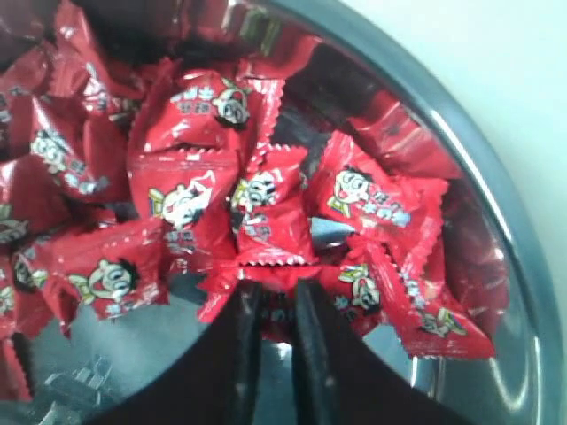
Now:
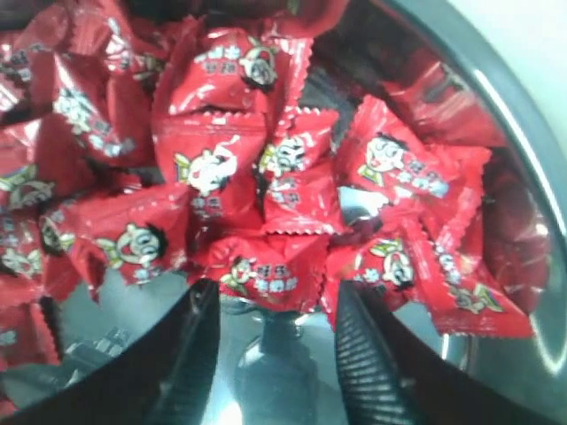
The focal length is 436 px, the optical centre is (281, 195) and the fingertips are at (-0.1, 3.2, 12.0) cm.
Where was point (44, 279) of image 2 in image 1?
[16, 315]
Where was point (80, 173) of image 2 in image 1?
[54, 210]
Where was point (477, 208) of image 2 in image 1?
[437, 236]
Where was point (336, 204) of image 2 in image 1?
[306, 235]
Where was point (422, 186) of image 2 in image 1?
[385, 216]
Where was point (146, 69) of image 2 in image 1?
[122, 110]
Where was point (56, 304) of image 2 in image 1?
[28, 340]
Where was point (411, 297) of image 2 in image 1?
[380, 320]
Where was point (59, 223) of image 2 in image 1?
[32, 260]
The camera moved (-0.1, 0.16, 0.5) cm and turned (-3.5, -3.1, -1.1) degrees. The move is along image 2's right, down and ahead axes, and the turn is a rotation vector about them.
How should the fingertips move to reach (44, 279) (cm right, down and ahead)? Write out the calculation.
Same point in image 1: (16, 315)
Lens distortion: small
With the camera's turn undone = (16, 315) rotated by (3.5, 3.1, 1.1) degrees = (49, 279)
Shift in x = 49 - 44 = 5 px, too small to triangulate
Depth by eye ~ 12.1 cm
Right of the camera = (x - centre x) * depth / focal length = (44 - 281) * 12.1 / 436 = -6.6 cm
Down from the camera = (y - centre y) * depth / focal length = (279 - 195) * 12.1 / 436 = 2.3 cm
Offset = (right, down, depth) - fingertips = (-6.6, 2.3, 12.1) - (-0.1, 3.2, 12.0) = (-6.5, -0.9, 0.1) cm
If I closed now, would that point be between the fingertips? no
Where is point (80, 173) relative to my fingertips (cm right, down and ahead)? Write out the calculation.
Same point in image 1: (54, 210)
Lens distortion: small
With the camera's turn undone = (54, 210) rotated by (3.5, 3.1, 1.1) degrees = (83, 179)
Shift in y = 179 - 173 = 6 px, too small to triangulate
Depth by eye ~ 12.3 cm
Right of the camera = (x - centre x) * depth / focal length = (80 - 281) * 12.3 / 436 = -5.7 cm
Down from the camera = (y - centre y) * depth / focal length = (173 - 195) * 12.3 / 436 = -0.6 cm
Offset = (right, down, depth) - fingertips = (-5.7, -0.6, 12.3) - (-0.1, 3.2, 12.0) = (-5.6, -3.8, 0.3) cm
If I closed now, would that point be between the fingertips? no
